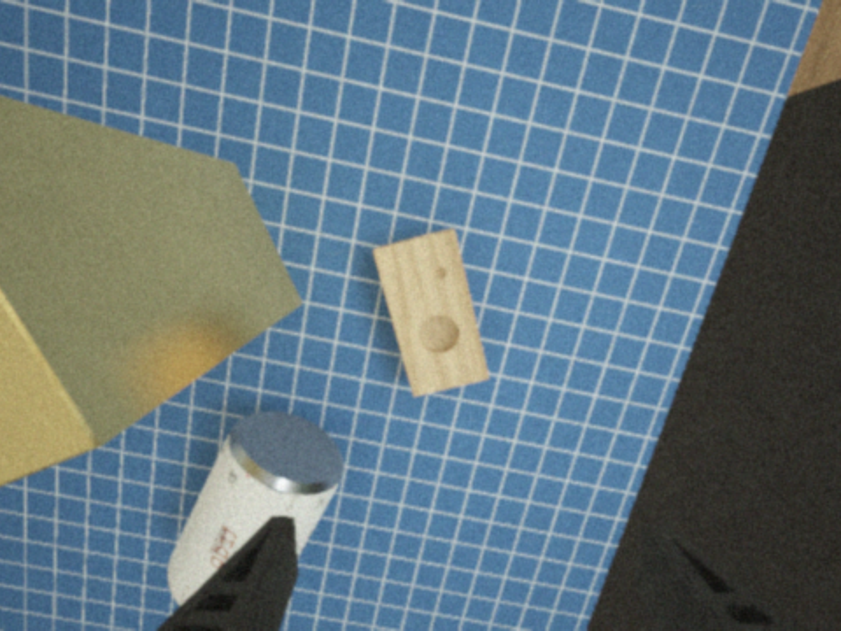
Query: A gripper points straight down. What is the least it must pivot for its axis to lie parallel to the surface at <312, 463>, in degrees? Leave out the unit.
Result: 0
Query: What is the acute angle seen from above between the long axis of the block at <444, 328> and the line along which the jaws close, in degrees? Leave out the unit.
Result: 75
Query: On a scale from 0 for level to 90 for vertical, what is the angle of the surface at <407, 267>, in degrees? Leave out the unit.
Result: 0
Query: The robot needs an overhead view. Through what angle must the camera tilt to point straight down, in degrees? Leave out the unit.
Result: 13
